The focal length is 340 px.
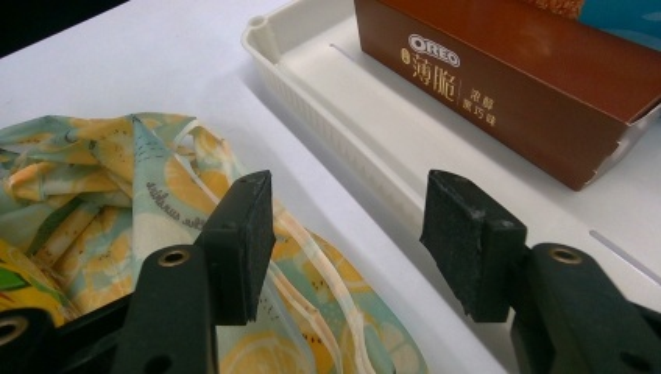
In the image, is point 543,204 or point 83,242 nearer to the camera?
point 543,204

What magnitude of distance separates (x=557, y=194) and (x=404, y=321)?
109 mm

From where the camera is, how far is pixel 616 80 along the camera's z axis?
15.0 centimetres

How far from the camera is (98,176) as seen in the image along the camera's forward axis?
0.659ft

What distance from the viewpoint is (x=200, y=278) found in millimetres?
63

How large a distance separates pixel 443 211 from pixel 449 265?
0.047 feet

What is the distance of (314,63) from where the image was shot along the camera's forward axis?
11.19 inches

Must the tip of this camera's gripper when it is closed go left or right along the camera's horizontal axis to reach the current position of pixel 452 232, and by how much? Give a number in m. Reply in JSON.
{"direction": "right", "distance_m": 0.022}

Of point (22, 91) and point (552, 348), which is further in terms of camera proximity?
point (22, 91)

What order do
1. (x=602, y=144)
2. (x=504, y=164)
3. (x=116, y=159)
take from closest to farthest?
(x=602, y=144) → (x=116, y=159) → (x=504, y=164)

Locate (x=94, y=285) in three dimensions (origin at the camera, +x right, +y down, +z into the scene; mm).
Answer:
(-139, 59, 199)

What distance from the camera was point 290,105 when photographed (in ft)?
0.80

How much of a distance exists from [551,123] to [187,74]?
0.29 metres

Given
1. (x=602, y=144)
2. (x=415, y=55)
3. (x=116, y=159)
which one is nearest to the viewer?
(x=602, y=144)

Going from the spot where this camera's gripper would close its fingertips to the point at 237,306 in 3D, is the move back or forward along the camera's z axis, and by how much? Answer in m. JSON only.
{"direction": "back", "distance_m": 0.037}

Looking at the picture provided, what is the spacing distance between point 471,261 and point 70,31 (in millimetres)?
509

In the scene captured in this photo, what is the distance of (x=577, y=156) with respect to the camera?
16.6 centimetres

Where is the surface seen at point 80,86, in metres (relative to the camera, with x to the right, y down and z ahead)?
(-0.246, -0.099, 0.332)

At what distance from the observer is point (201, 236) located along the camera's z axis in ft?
0.24

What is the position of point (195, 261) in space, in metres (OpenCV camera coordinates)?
(-0.027, 0.015, 0.067)

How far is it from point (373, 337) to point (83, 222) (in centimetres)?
19.9

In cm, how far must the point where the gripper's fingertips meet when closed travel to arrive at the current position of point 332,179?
10.6

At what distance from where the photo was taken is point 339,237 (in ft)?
0.64

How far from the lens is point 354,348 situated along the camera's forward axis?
12.3 cm

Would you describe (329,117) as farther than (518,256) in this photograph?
Yes

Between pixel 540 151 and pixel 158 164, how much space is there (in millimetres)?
190

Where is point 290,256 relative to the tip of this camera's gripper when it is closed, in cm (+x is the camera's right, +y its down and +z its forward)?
(-2.8, 2.8, 5.6)
